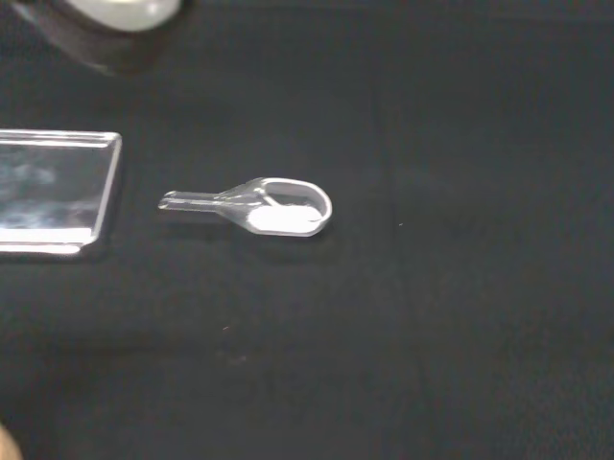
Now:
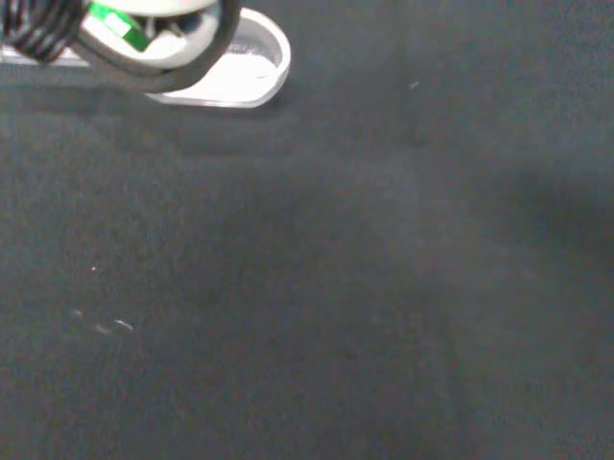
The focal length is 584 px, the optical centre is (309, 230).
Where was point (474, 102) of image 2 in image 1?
[436, 232]
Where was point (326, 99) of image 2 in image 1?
[349, 230]
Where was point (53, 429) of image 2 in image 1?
[213, 414]
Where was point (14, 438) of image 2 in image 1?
[192, 419]
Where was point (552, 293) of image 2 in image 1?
[484, 342]
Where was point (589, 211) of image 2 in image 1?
[504, 296]
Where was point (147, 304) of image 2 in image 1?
[257, 347]
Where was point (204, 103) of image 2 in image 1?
[279, 234]
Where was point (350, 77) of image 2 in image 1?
[362, 217]
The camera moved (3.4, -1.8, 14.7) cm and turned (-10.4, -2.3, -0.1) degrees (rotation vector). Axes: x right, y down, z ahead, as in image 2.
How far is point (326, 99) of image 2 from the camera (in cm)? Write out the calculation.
Match in image 1: (349, 230)
Lens distortion: small
Without the rotation = (349, 230) rotated by (10.4, 2.3, 0.1) degrees = (374, 123)
Parallax in x = 374 - 326 = 48 px
Pixels from centre = 374 - 309 = 65 px
Depth = (focal length * move right - pixels from centre * move ahead) / parallax = (584 * 3.4 - 65 * 14.7) / 48 = (1985.6 - 955.5) / 48 = 1030.1 / 48 = 21.5 cm
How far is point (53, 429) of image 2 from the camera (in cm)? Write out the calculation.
Match in image 1: (213, 414)
Lens distortion: small
Without the rotation = (213, 414) rotated by (10.4, 2.3, 0.1) degrees = (240, 302)
Parallax in x = 240 - 53 = 187 px
Pixels from centre = 240 - 309 = -69 px
Depth = (focal length * move right - pixels from centre * move ahead) / parallax = (584 * 3.4 - (-69) * 14.7) / 187 = (1985.6 - (-1014.3)) / 187 = 2999.9 / 187 = 16.0 cm
